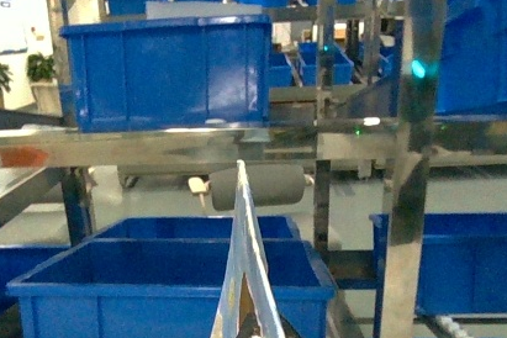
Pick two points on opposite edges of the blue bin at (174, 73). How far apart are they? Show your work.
Actual span ~ 32.0 cm
Opposite edges: (73, 80), (267, 67)
Apparent span = sqrt((267 - 73)**2 + (80 - 67)**2) = 194 px
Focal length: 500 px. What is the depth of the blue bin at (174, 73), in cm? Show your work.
Depth = focal length * actual span / apparent span = 500 * 32.0 / 194 = 82.5 cm
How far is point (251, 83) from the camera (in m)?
0.80
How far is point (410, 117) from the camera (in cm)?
50.6
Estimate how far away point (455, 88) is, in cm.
62.7
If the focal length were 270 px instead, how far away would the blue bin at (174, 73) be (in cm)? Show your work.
Depth = focal length * actual span / apparent span = 270 * 32.0 / 194 = 44.5 cm
